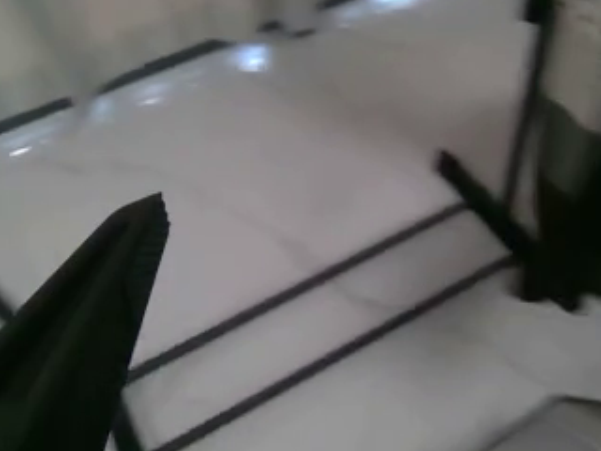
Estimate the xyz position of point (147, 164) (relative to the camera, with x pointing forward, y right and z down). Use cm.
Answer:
(127.4, -30.8, -12.4)

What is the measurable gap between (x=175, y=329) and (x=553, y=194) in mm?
636

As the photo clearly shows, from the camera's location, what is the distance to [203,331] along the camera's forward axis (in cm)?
100.6

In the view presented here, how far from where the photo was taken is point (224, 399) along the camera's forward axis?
3.040ft

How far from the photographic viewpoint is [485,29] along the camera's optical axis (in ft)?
4.784

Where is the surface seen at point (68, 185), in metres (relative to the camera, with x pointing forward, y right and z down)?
(1.263, -0.461, -0.081)

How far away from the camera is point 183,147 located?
51.03 inches

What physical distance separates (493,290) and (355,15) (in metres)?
0.851

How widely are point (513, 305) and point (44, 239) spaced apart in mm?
855

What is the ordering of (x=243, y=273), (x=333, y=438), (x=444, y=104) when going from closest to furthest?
1. (x=333, y=438)
2. (x=243, y=273)
3. (x=444, y=104)

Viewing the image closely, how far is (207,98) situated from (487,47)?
66.2cm

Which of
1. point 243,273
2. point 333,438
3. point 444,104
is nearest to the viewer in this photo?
point 333,438

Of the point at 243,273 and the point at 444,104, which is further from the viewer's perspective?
the point at 444,104

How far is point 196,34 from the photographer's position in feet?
4.788

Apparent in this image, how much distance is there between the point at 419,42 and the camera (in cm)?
144.4

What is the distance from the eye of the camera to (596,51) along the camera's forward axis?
0.683 meters

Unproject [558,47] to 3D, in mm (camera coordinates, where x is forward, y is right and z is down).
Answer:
(740, 325, -223)

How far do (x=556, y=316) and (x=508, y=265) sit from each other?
0.119 meters

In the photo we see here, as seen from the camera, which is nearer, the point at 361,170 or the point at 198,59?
the point at 361,170

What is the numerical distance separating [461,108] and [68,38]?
33.05 inches

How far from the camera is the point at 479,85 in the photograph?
133.2cm

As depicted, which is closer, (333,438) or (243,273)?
(333,438)

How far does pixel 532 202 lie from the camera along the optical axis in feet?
3.441
